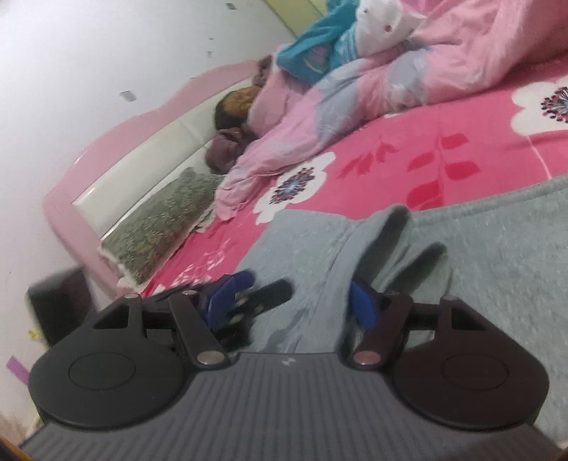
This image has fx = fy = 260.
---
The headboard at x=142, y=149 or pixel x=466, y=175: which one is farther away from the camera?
headboard at x=142, y=149

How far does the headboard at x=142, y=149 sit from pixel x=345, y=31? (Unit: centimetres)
93.4

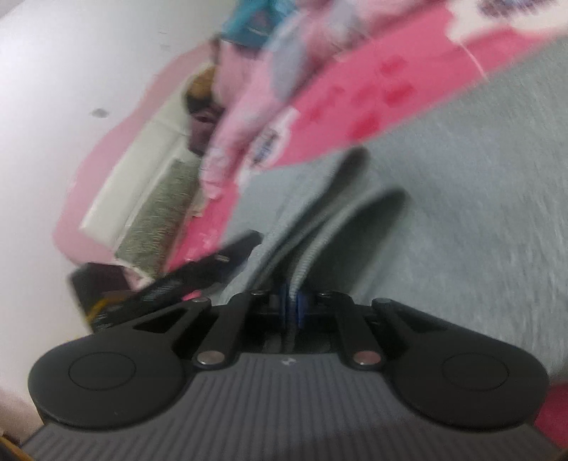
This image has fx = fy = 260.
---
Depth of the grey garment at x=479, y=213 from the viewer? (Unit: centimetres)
12.0

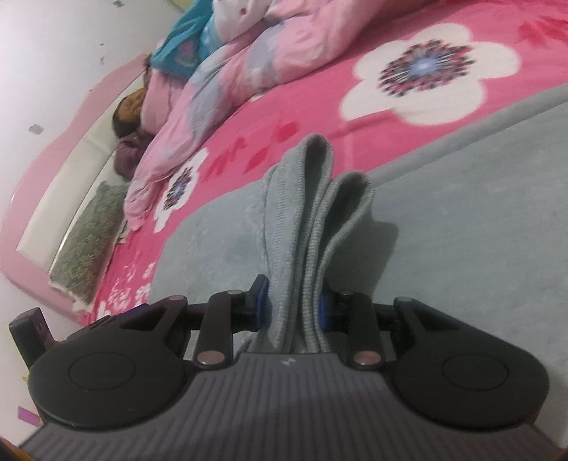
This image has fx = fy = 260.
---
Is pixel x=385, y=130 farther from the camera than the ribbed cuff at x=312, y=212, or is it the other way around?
pixel x=385, y=130

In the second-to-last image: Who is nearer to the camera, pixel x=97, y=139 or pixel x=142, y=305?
pixel x=142, y=305

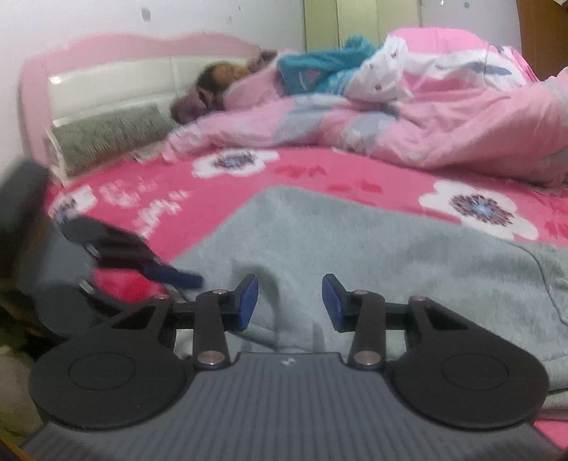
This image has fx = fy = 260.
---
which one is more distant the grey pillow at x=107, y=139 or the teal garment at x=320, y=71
teal garment

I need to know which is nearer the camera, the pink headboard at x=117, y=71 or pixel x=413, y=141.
pixel x=413, y=141

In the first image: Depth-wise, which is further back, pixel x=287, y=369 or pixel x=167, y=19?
pixel x=167, y=19

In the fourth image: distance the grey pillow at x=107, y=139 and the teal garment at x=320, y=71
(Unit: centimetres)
77.4

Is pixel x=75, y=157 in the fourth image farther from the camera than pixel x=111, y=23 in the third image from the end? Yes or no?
No.

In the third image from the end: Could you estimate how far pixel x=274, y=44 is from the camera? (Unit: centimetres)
69.0

